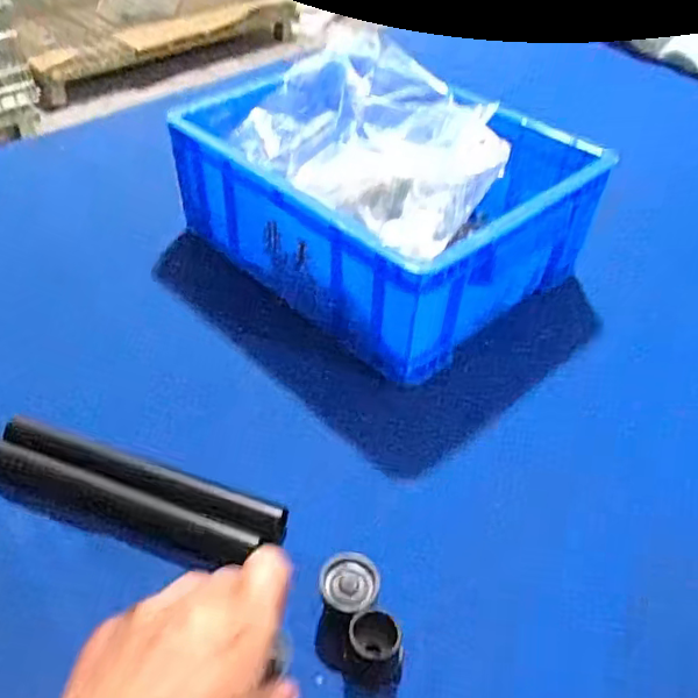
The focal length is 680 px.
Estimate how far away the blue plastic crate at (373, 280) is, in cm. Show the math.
Opposite edges: (171, 153), (617, 156)
Actual span ≈ 43.3 cm
Span in pixels = √((617 - 171)² + (156 - 153)²) = 446 px
Distance = focal length × actual span / span in pixels = 680 × 43.3 / 446 = 66.0 cm
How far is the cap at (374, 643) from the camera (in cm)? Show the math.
Opposite edges: (374, 609), (374, 686)
Actual span ≈ 4.4 cm
Span in pixels = 686 - 609 = 77 px
Distance = focal length × actual span / span in pixels = 680 × 4.4 / 77 = 38.9 cm
